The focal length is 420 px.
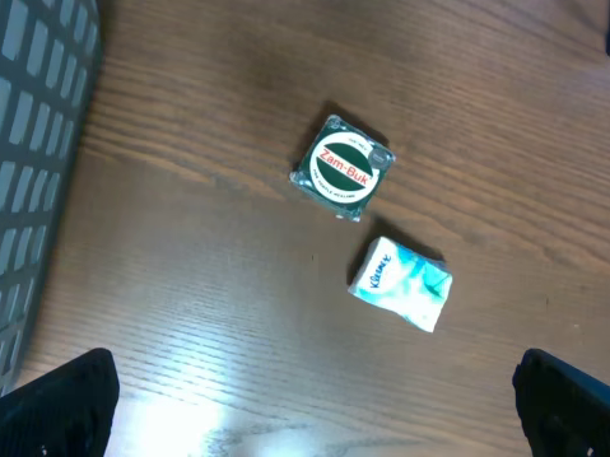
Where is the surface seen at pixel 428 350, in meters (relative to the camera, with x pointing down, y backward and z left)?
(0.107, -0.359, -0.108)

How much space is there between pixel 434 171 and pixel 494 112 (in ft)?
0.255

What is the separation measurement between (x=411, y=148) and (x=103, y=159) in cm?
25.2

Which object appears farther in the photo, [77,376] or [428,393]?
[428,393]

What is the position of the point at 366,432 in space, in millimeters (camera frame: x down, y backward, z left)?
(175, -353, -53)

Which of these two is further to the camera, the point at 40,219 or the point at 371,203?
the point at 371,203

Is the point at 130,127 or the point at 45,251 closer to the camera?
the point at 45,251

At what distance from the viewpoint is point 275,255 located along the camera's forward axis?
1.123 feet

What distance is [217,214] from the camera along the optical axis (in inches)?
13.23

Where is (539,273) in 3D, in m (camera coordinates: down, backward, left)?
(0.041, -0.371, -0.214)

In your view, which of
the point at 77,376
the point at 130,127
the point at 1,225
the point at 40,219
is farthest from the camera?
the point at 130,127

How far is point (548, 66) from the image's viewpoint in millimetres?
369

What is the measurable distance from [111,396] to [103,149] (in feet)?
0.896

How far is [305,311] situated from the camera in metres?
0.346

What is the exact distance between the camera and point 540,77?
36.8 cm

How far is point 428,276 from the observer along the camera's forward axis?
1.069 feet

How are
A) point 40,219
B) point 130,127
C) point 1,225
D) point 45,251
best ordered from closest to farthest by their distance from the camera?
1. point 1,225
2. point 40,219
3. point 45,251
4. point 130,127

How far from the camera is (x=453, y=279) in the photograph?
0.361 m

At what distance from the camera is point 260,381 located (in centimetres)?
34.2

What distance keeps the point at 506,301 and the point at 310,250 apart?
184 mm

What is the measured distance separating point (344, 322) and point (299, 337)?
4.0 centimetres

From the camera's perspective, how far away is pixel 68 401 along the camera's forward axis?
0.082 metres

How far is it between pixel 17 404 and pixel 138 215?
274mm
